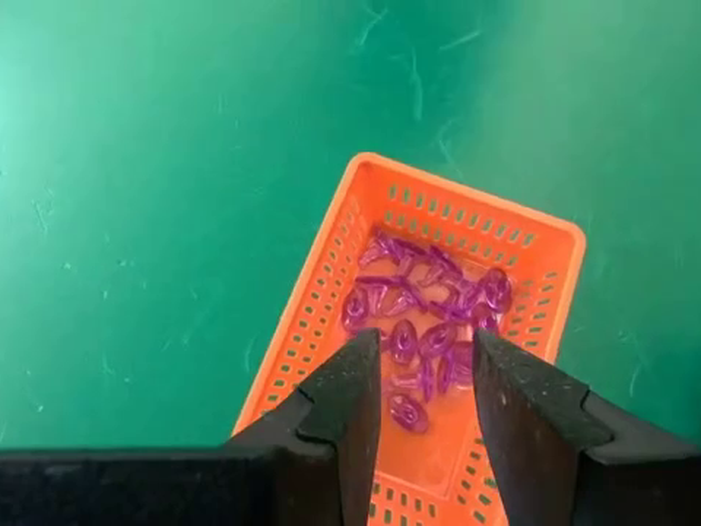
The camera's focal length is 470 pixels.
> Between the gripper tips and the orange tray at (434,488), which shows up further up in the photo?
the gripper tips
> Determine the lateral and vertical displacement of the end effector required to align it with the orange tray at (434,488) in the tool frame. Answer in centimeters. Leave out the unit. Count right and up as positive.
[+1.4, -12.8]
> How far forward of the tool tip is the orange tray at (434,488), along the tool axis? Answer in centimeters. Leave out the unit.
8.7
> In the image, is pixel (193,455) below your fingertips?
yes
